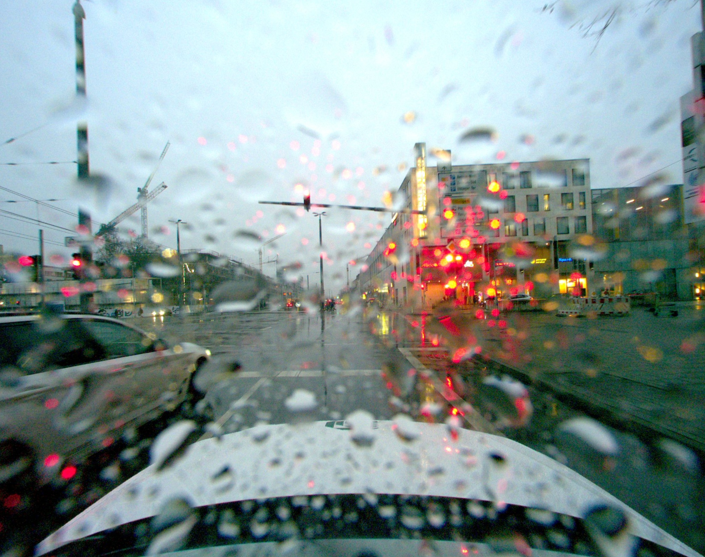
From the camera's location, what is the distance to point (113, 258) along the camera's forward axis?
13660 millimetres

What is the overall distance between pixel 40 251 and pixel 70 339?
45.8ft

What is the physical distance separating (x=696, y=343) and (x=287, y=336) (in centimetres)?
3827

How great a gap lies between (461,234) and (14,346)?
536 inches

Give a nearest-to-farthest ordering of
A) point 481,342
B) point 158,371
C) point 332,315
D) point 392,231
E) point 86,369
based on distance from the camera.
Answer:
point 86,369 < point 158,371 < point 481,342 < point 392,231 < point 332,315

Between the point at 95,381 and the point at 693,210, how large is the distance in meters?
19.2

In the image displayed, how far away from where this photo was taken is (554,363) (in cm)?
651

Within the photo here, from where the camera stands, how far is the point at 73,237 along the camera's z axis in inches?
513

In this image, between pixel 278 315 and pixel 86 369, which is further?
pixel 278 315

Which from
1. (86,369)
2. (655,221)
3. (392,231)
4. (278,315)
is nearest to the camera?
(86,369)

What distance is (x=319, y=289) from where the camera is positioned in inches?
1688

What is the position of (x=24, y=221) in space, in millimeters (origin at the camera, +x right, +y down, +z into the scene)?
(-12398, -2093, 12103)

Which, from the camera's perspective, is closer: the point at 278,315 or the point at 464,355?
the point at 464,355

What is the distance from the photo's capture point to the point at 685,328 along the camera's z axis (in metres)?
10.9

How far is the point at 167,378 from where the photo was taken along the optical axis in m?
3.91

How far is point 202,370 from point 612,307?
69.4 ft

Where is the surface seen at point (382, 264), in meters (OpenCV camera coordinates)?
(5.65, -2.48, 59.90)

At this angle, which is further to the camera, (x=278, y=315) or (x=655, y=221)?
(x=655, y=221)

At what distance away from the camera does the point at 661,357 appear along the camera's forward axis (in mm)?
6515

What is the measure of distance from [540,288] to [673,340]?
47500mm

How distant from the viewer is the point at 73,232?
42.6ft

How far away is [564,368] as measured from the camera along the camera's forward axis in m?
5.99

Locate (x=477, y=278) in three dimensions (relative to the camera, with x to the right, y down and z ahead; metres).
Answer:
(19.94, 0.10, 51.64)
